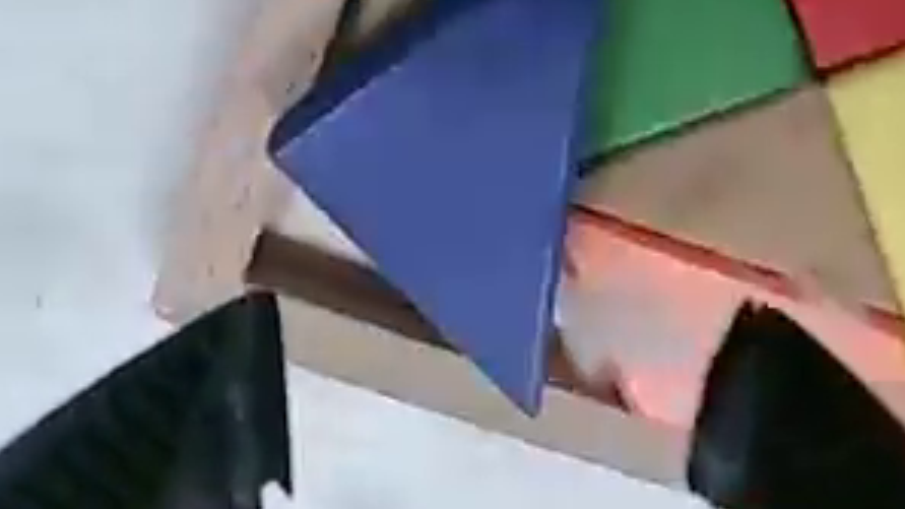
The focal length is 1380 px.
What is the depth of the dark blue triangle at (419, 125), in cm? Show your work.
Physical size ≈ 3.5 cm
Endpoints: (298, 106), (578, 151)
Size in pixels = √((578 − 298)² + (151 − 106)²) = 284 px
Distance from the camera = focal length × physical size ÷ size in pixels = 1380 × 3.5 ÷ 284 = 17.0 cm
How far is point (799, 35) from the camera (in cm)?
17.1
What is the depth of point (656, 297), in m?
0.184
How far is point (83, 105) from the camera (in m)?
0.179
